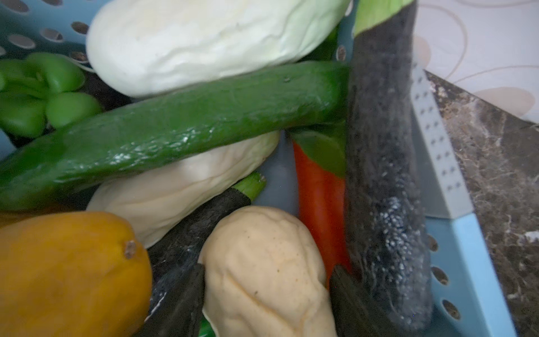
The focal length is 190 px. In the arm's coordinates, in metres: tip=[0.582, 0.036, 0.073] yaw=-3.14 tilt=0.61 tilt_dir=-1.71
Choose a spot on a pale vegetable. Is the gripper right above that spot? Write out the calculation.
Pale vegetable: at (266, 296)
Spot straight below the gripper: (265, 278)
Error right in the image ≈ -0.001 m
Error up in the image ≈ 0.000 m
Image right, in the arm's axes = (cos(yaw), sin(yaw)) = (cos(-3.14), sin(-3.14)) = (-1.000, -0.002)
Image up, in the arm's axes = (-sin(yaw), cos(yaw)) = (0.002, -1.000)
Move = error right · image right + error up · image up = -0.001 · (-1.000, -0.002) + 0.000 · (0.002, -1.000) = (0.001, 0.000) m
Goal = tip + move = (0.582, 0.036) + (0.001, 0.000) = (0.583, 0.036) m
Length of the move = √(0.001² + 0.000²) = 0.001 m
Lined up (within 0.02 m)? 0.001 < 0.02, so yes
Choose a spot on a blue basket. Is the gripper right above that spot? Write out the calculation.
Blue basket: at (461, 260)
Spot straight below the gripper: (265, 278)
Error right in the image ≈ 0.079 m
Error up in the image ≈ 0.013 m
Image right, in the arm's axes = (cos(yaw), sin(yaw)) = (cos(-3.14), sin(-3.14)) = (-1.000, -0.002)
Image up, in the arm's axes = (-sin(yaw), cos(yaw)) = (0.002, -1.000)
Move = error right · image right + error up · image up = 0.079 · (-1.000, -0.002) + 0.013 · (0.002, -1.000) = (-0.079, -0.013) m
Goal = tip + move = (0.582, 0.036) + (-0.079, -0.013) = (0.503, 0.023) m
Length of the move = √((-0.079)² + (-0.013)²) = 0.080 m
Lined up (within 0.02 m)? 0.080 ≥ 0.02, so no
